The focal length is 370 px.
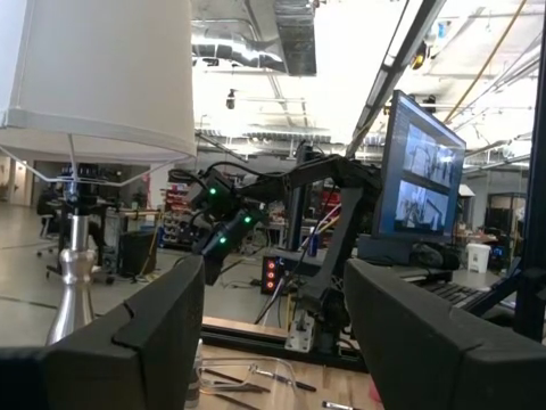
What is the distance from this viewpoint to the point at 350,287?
0.104 meters

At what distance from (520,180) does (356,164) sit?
5744mm

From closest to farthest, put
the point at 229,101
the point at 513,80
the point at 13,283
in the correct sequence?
the point at 13,283 → the point at 513,80 → the point at 229,101

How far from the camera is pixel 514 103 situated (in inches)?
192.96

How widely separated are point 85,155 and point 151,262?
4352mm

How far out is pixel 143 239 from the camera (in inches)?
173.87

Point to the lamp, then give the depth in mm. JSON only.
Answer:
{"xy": [74, 80], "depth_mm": 329}

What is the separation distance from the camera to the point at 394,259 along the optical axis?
1386 millimetres

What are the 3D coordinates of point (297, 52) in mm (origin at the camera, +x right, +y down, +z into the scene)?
(251, -1620, 3967)

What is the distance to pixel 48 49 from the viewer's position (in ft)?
1.062

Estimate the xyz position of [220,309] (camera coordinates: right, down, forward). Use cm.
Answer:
(-49.5, 96.1, 336.1)

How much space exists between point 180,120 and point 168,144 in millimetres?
36

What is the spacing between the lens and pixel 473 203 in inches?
220.94

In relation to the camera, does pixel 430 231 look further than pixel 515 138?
No

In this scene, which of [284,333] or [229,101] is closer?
[284,333]

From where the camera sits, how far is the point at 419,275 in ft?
4.277

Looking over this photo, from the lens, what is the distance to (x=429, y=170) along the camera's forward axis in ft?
4.411

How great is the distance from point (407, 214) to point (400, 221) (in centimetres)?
5.2
